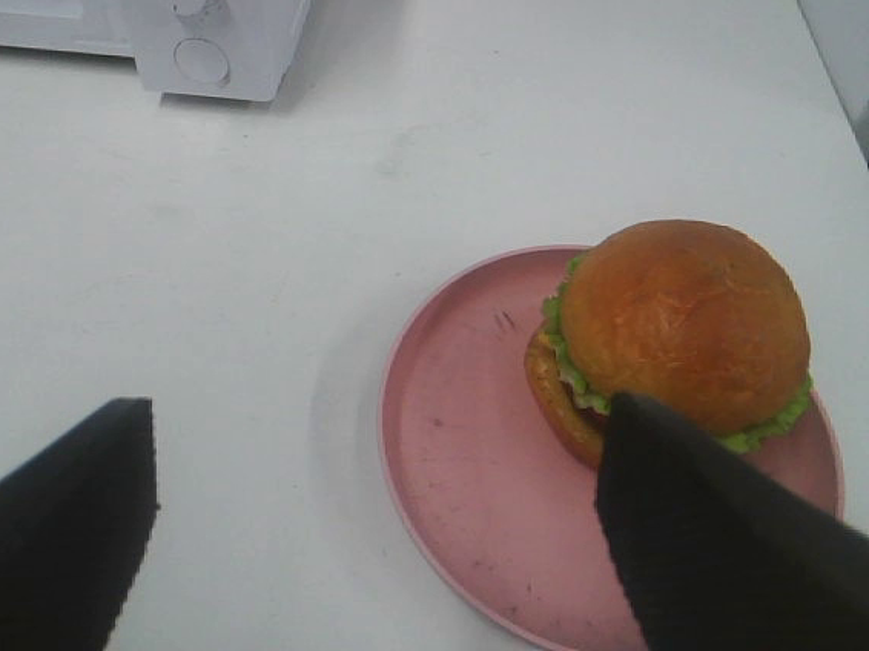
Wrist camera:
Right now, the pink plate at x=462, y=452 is 10.4 inches from the gripper tips.
